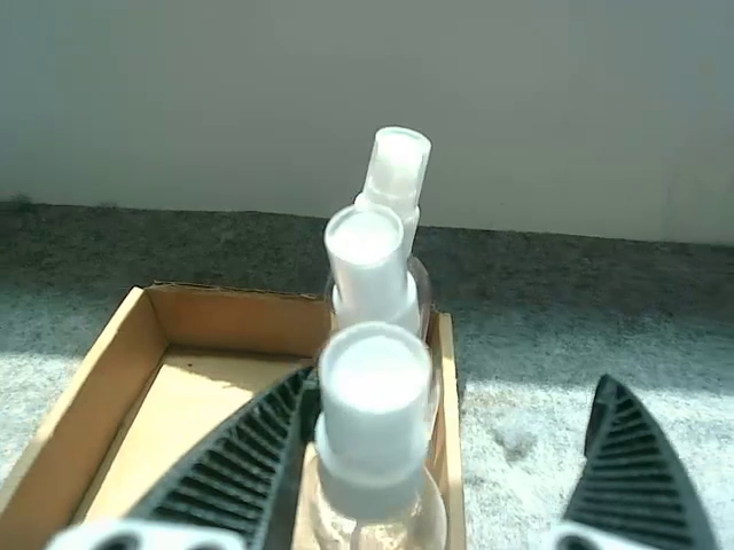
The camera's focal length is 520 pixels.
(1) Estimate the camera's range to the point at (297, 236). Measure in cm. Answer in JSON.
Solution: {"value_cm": 36.2}
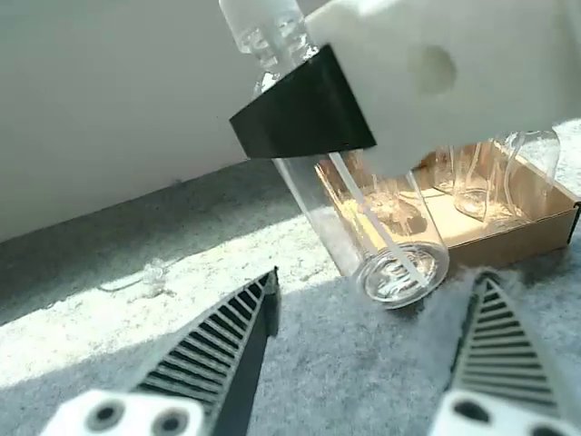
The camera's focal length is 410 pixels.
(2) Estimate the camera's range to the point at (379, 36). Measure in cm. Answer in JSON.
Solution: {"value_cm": 7.9}
